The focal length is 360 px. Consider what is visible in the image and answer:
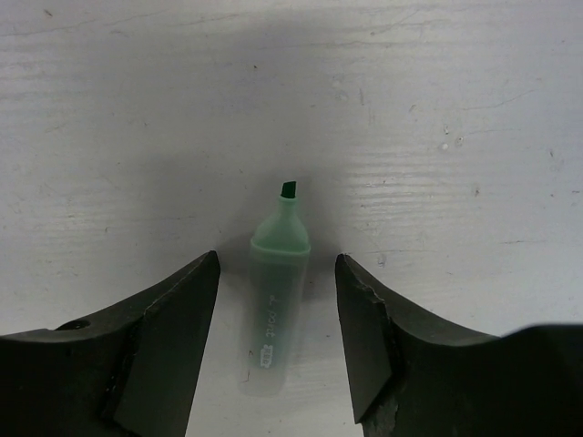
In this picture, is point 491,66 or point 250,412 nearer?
point 491,66

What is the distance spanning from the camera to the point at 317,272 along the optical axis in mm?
154

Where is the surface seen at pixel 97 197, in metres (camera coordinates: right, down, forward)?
(-0.075, -0.010, 0.138)

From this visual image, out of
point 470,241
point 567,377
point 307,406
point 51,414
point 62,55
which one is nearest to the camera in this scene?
point 567,377

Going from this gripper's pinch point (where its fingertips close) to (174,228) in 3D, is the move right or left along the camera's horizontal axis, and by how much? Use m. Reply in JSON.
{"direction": "left", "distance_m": 0.041}

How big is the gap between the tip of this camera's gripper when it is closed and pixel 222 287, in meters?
0.027

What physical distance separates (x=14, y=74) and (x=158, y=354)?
108mm

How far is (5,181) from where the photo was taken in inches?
5.28

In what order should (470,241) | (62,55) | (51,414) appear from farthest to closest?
(470,241) > (62,55) > (51,414)

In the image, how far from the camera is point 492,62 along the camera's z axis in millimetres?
123

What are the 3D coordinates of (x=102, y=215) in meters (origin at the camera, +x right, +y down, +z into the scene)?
(-0.075, -0.003, 0.141)

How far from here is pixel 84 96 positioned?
12.3cm

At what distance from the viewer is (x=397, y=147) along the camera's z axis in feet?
0.440

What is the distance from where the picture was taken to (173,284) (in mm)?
107

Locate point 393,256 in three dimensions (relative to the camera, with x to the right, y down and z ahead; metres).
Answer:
(0.043, 0.014, 0.152)

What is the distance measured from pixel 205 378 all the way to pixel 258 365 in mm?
31

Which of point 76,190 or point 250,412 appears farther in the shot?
point 250,412

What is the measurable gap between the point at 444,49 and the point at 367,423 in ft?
0.395

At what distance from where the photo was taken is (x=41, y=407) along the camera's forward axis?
0.051m

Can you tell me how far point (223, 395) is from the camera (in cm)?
18.1

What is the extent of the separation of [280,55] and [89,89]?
0.220ft

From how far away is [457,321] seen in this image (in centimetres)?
16.8

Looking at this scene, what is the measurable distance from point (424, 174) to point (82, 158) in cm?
13.0

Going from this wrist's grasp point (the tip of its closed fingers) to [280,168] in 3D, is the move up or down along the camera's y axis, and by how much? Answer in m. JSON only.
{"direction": "up", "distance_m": 0.037}

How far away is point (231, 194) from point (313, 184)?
0.032 meters

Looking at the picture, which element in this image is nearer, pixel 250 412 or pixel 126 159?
pixel 126 159

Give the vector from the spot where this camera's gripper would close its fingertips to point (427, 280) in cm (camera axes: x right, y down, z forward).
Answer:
(6.7, 0.9, 0.9)
